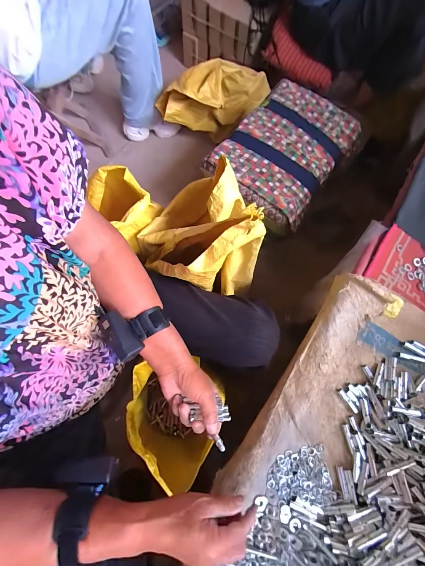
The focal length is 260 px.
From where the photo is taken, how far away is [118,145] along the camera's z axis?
118.2 cm

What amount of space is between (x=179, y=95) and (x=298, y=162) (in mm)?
514

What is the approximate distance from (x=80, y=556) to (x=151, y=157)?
4.217ft

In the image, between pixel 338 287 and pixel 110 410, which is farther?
pixel 110 410

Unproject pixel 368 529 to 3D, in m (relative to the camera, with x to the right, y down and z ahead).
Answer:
(0.211, 0.334, 0.311)

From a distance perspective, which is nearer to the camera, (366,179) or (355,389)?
(355,389)

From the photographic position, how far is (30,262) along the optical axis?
9.89 inches

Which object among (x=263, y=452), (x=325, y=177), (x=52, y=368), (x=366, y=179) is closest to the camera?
(x=52, y=368)

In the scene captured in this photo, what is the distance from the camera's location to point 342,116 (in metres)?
0.820

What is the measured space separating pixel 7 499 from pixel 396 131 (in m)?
1.415

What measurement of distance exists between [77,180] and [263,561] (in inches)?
20.68

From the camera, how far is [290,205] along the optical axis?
0.708m

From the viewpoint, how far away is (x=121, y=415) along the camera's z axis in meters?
0.803

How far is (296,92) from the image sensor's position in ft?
2.746

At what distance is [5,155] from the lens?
0.639 feet

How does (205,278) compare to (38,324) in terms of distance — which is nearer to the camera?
(38,324)

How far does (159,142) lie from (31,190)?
1116mm

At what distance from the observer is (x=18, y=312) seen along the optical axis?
251 mm

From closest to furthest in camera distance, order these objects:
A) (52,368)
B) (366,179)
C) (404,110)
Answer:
(52,368), (404,110), (366,179)

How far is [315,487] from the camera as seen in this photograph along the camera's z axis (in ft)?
1.118

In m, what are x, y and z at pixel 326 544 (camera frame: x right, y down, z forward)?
(0.157, 0.362, 0.319)

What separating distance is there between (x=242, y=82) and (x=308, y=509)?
1.283 meters

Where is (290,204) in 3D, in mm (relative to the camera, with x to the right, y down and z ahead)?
(211, -207, 709)
